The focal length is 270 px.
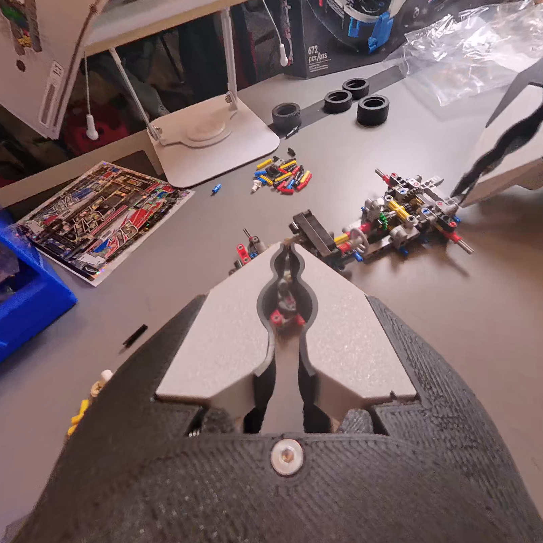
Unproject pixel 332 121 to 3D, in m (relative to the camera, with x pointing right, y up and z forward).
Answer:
(0.093, 0.225, 0.402)

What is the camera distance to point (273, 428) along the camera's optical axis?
0.639 feet

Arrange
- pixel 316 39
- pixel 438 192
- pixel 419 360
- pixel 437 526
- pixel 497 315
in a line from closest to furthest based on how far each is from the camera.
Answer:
pixel 437 526, pixel 419 360, pixel 497 315, pixel 438 192, pixel 316 39

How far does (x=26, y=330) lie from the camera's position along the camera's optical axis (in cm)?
26.1

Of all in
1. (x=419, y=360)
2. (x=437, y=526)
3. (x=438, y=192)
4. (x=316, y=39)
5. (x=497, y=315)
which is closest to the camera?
(x=437, y=526)

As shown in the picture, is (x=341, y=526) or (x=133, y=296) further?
(x=133, y=296)

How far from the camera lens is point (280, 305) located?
0.227m

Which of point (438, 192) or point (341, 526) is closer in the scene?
point (341, 526)

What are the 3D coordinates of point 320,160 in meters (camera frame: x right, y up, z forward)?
(0.067, 0.147, 0.356)

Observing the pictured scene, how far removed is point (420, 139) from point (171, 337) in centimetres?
39.6

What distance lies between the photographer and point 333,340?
0.078 m

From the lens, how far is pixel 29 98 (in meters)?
0.260

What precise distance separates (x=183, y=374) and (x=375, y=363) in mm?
50

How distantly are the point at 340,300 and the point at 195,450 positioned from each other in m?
0.060

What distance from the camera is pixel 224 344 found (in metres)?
0.079

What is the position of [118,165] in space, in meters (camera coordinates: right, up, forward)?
(-0.233, 0.164, 0.436)

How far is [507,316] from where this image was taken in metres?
0.204

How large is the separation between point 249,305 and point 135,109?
7.256 ft

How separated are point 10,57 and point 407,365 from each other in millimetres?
370

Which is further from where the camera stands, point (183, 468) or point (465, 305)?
point (465, 305)

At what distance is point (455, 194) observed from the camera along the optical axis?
0.255 m

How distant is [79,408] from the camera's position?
23.1 cm

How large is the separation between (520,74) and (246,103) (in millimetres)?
387
